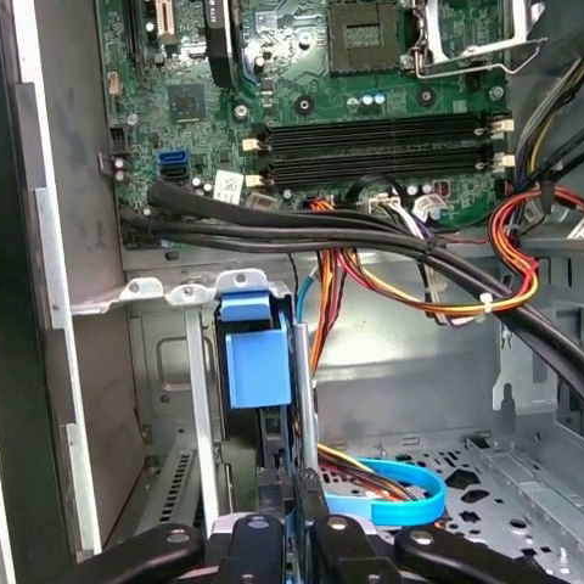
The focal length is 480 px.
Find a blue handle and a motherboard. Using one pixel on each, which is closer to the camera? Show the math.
Blue handle: at (387, 514), depth ~ 16.0 cm
Motherboard: at (250, 102), depth ~ 29.3 cm
Comparison: 16.0 < 29.3
Closer: blue handle
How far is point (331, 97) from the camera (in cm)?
29.3
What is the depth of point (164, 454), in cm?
32.5
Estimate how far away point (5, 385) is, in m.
0.149
